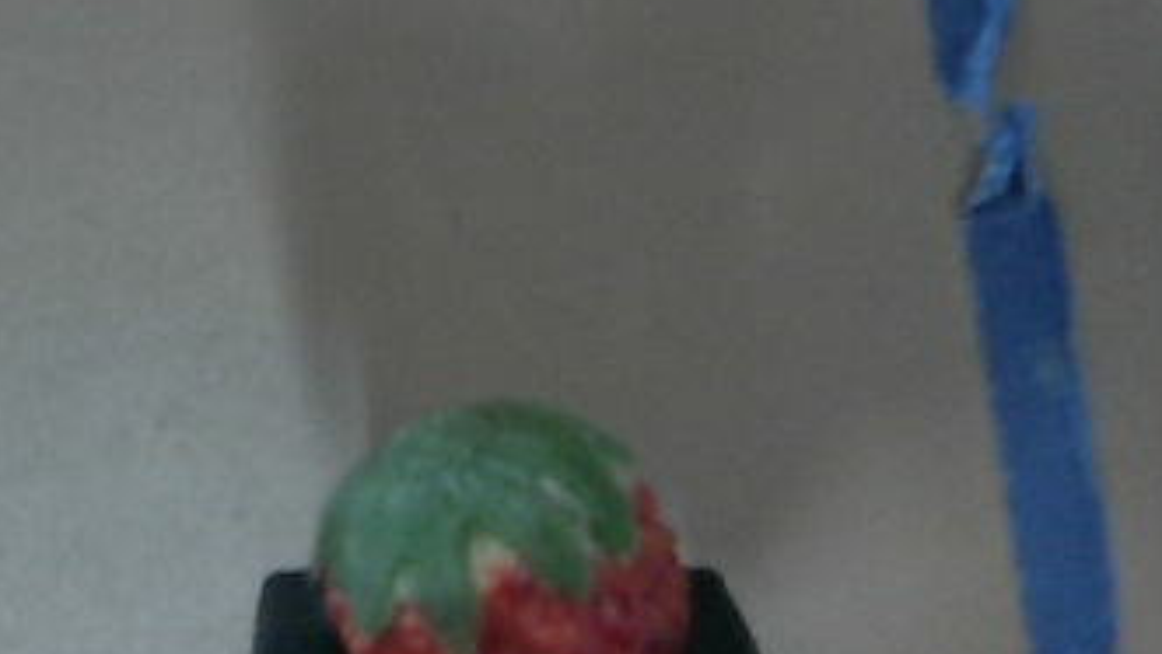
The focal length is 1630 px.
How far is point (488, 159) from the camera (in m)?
0.17
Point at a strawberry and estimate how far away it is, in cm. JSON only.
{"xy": [509, 589], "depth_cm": 12.5}
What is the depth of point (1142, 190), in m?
0.16
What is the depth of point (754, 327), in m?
0.17
